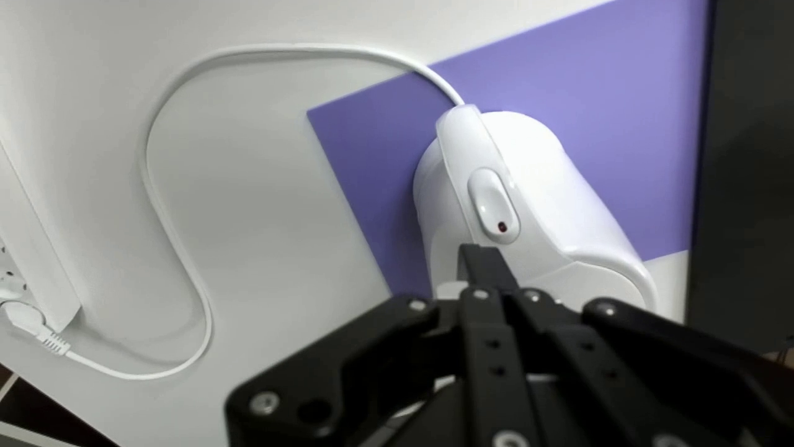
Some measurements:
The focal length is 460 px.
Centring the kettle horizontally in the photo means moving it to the left.
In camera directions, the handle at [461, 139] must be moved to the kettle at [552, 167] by 6.1 cm to the right, 1.0 cm down and 3.7 cm forward.
